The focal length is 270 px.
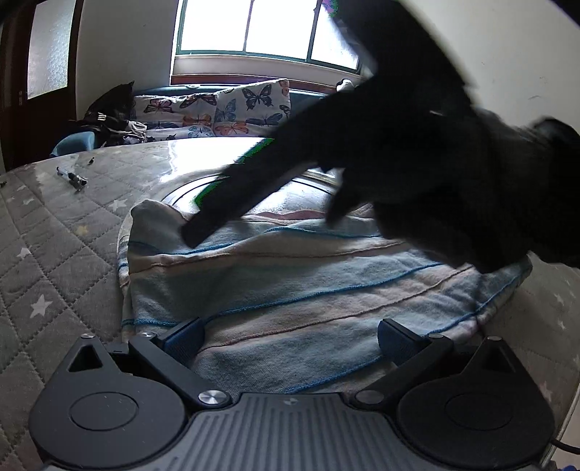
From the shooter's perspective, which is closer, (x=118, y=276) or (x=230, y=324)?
(x=230, y=324)

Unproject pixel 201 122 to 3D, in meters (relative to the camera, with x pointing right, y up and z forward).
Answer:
(-0.611, 0.883, 1.590)

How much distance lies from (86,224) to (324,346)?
0.269 meters

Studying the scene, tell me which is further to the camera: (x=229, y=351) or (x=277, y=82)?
(x=277, y=82)

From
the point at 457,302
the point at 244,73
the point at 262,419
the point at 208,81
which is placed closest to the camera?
the point at 262,419

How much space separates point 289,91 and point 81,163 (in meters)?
1.873

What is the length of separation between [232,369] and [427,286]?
0.179 metres

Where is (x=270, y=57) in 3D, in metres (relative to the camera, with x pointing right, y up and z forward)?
(-0.221, 2.036, 2.248)

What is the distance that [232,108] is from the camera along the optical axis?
1642mm

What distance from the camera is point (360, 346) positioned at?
0.157 metres

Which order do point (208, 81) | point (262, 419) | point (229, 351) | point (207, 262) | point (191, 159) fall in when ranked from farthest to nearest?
1. point (208, 81)
2. point (191, 159)
3. point (207, 262)
4. point (229, 351)
5. point (262, 419)

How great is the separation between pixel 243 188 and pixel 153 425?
10.6cm

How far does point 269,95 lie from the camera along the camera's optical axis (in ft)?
5.573

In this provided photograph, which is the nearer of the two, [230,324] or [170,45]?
[230,324]

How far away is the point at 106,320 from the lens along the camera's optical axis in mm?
151

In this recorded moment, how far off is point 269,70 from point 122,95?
4.967 ft

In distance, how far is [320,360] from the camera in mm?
143

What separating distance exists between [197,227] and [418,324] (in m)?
0.166

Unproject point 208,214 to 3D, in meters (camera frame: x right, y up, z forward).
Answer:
(-0.044, 0.021, 0.137)

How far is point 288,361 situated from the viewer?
138 mm

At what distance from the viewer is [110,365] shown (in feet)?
0.210

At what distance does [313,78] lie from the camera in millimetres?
2429

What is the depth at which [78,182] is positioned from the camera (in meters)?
0.289
